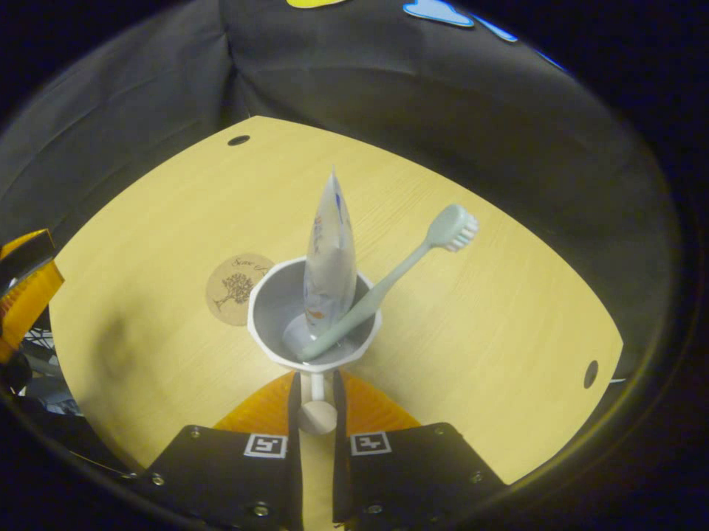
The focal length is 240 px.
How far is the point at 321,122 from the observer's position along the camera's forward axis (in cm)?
48.0

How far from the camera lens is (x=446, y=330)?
236 millimetres

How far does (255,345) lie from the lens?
217 millimetres

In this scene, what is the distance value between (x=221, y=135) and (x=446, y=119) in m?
0.529

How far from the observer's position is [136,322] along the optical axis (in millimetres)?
208

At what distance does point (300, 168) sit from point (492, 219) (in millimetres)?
332

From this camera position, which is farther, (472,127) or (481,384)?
(472,127)

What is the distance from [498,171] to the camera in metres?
0.324

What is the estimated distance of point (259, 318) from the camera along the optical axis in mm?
133

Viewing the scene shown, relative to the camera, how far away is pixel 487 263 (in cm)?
28.4

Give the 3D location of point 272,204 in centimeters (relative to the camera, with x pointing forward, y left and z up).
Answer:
(31.6, 11.5, 10.1)

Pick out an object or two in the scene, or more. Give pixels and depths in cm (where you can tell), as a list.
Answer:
- cork coaster (234, 287): 24.5 cm
- toothpaste tube (329, 257)
- white cup (275, 313)

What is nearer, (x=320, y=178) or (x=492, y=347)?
(x=492, y=347)

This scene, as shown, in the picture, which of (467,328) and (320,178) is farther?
(320,178)

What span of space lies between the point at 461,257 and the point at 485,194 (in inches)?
7.68

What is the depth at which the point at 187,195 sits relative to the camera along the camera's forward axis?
32.8cm

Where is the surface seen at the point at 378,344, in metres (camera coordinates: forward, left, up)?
(0.226, -0.026, -0.090)

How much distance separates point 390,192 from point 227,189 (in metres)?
0.265
